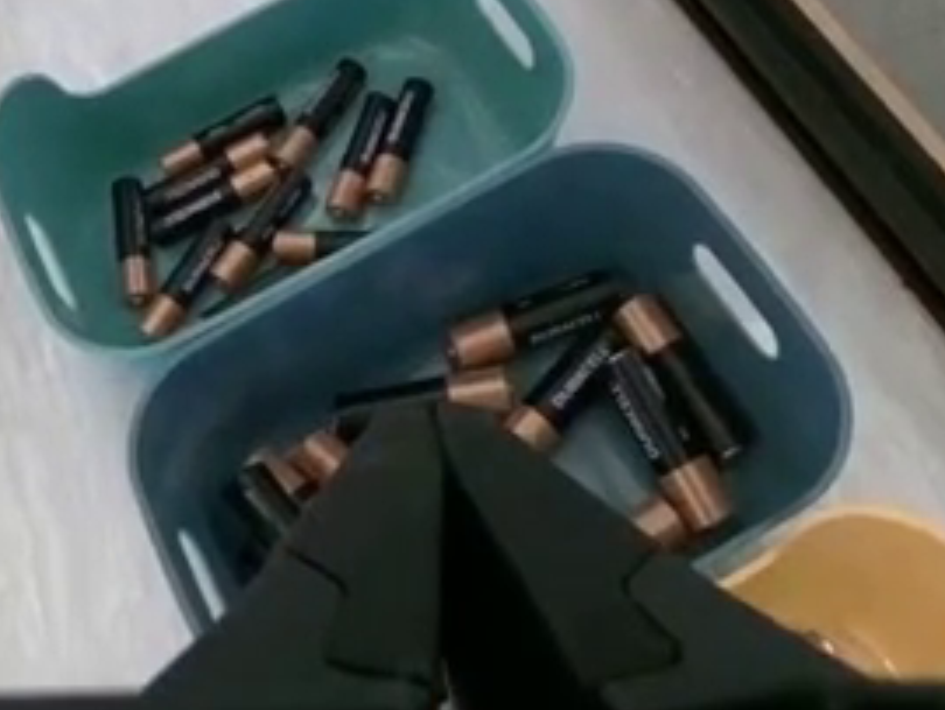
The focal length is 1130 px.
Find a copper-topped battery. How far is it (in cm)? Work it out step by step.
Pixel: (561, 309)
Opposite edges: (448, 354), (621, 287)
Span in pixels = √((621 - 448)² + (354 - 287)²) = 186 px
Actual span ≈ 5.2 cm
Distance from the camera = focal length · actual span / span in pixels = 1130 · 5.2 / 186 = 31.6 cm
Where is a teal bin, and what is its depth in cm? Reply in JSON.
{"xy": [421, 5], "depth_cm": 36.0}
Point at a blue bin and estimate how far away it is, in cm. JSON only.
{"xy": [593, 208], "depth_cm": 30.2}
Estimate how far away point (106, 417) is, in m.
0.346
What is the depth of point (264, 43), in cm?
36.1
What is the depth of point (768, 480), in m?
0.282
